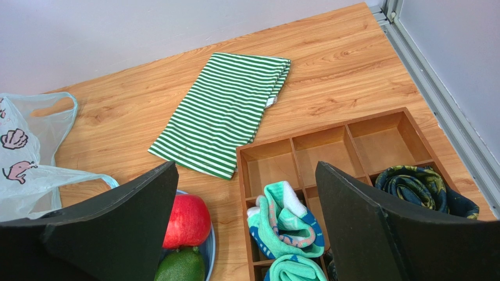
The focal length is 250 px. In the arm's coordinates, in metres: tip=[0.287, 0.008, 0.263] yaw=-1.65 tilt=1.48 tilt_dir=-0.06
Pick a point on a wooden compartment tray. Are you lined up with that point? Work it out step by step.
Wooden compartment tray: pixel (372, 143)
Spot straight below the gripper: (284, 234)
Gap right in the image ≈ 0.140 m
Gap up in the image ≈ 0.146 m
Image right, in the arm's axes = (cos(yaw), sin(yaw)) = (cos(-1.65), sin(-1.65)) = (-0.079, -0.997)
Image up, in the arm's axes = (-sin(yaw), cos(yaw)) = (0.997, -0.079)
Move = gap right × image right + gap up × image up = 0.140 × (-0.079, -0.997) + 0.146 × (0.997, -0.079) = (0.135, -0.151) m
New position = tip + move = (0.287, 0.008) + (0.135, -0.151) = (0.422, -0.143) m
Distance to move = √(0.135² + (-0.151)²) = 0.203 m
Lined up (within 0.02 m)? 0.203 ≥ 0.02, so no
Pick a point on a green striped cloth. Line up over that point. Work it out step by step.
Green striped cloth: pixel (212, 126)
Spot straight below the gripper: (284, 234)
Gap right in the image ≈ -0.128 m
Gap up in the image ≈ 0.228 m
Image right, in the arm's axes = (cos(yaw), sin(yaw)) = (cos(-1.65), sin(-1.65)) = (-0.079, -0.997)
Image up, in the arm's axes = (-sin(yaw), cos(yaw)) = (0.997, -0.079)
Move = gap right × image right + gap up × image up = -0.128 × (-0.079, -0.997) + 0.228 × (0.997, -0.079) = (0.237, 0.110) m
New position = tip + move = (0.287, 0.008) + (0.237, 0.110) = (0.524, 0.118) m
Distance to move = √(0.237² + 0.110²) = 0.261 m
Already lined up (within 0.02 m)? 0.261 ≥ 0.02, so no
